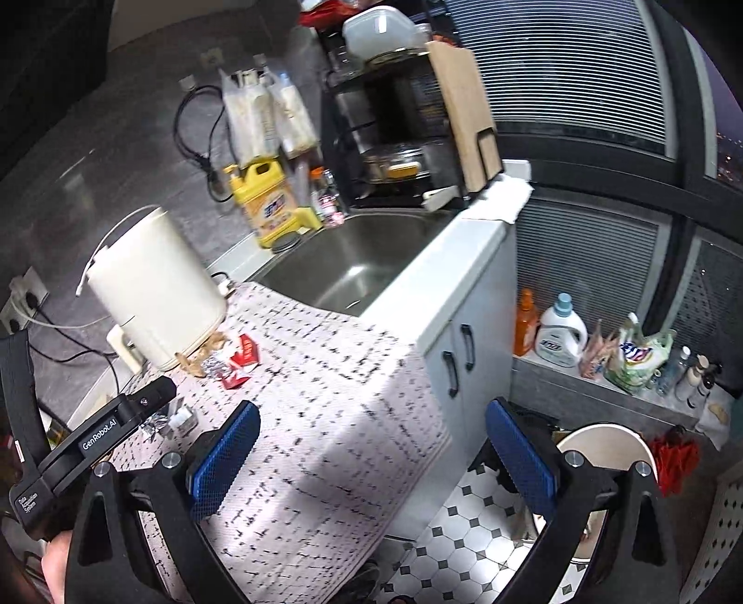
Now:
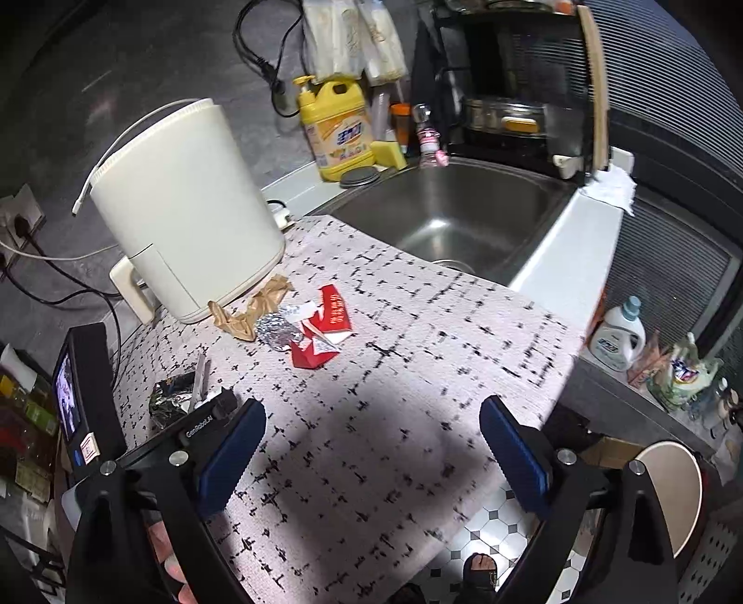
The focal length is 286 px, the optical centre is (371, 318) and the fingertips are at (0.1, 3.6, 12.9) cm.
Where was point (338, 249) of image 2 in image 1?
[258, 307]
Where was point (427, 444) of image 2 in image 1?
[289, 426]
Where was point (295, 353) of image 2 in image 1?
[226, 380]
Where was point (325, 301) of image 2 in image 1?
[242, 345]
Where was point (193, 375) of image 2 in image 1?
[169, 404]
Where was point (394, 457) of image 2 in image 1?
[270, 435]
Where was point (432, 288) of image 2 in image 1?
[308, 327]
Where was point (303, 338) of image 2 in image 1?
[230, 370]
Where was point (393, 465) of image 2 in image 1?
[270, 440]
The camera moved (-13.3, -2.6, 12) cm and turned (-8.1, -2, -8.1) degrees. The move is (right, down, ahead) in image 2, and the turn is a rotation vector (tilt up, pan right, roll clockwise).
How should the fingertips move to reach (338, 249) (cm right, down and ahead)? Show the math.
In image 1: (258, 307)
Lens distortion: too large to triangulate
Depth ~ 36.2 cm
Right of the camera ~ -4.3 cm
Down from the camera ~ -8.9 cm
Offset = (right, down, depth) - fingertips = (-4.3, -8.9, 36.2) - (0.1, 3.6, 12.9) = (-4.4, -12.5, 23.3) cm
Would the fingertips close on that exact spot? no
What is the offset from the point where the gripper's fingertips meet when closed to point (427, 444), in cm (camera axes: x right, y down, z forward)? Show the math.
In image 1: (289, 426)
Lens distortion: too large to triangulate
Depth ~ 18.5 cm
Right of the camera ~ 4.0 cm
Down from the camera ~ 8.9 cm
Offset = (right, down, depth) - fingertips = (4.0, 8.9, 18.5) - (0.1, 3.6, 12.9) = (3.9, 5.3, 5.6) cm
Would the fingertips close on that exact spot? no
